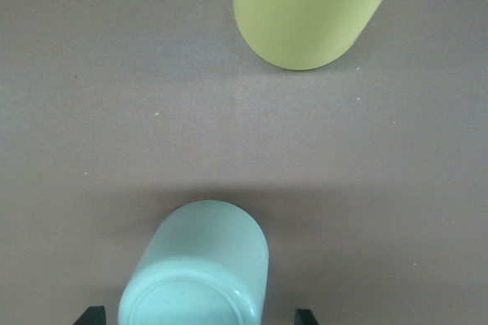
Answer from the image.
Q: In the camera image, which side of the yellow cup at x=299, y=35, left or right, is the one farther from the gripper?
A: Right
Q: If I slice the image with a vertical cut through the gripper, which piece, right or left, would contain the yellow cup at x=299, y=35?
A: Right
